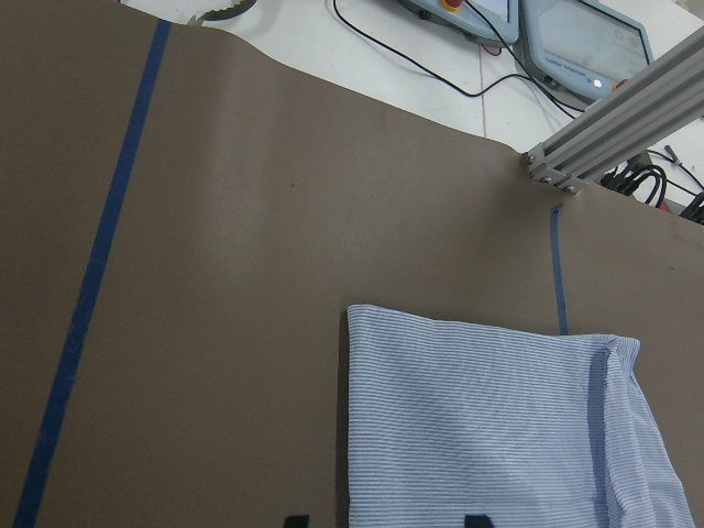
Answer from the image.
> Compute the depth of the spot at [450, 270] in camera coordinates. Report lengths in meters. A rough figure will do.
Depth: 0.45 meters.
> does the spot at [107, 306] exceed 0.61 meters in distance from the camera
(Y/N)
N
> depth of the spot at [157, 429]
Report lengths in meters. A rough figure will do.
It's about 0.30 meters away.
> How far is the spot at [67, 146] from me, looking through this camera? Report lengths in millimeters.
Depth: 339 millimeters.
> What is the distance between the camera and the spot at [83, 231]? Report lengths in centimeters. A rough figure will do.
Roughly 32 centimeters from the viewpoint.
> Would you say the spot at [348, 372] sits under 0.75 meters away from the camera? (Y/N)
Y
